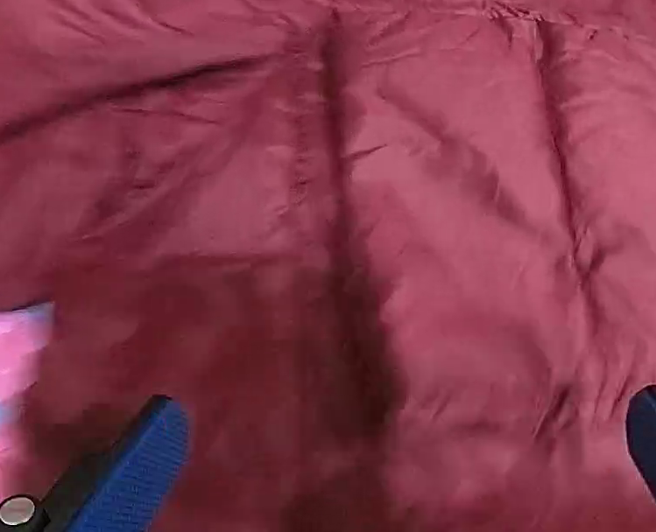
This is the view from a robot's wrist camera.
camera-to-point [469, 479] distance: 14 cm
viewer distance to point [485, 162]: 17 cm
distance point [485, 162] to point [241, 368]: 10 cm
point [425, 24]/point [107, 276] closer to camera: point [107, 276]
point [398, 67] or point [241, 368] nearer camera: point [241, 368]
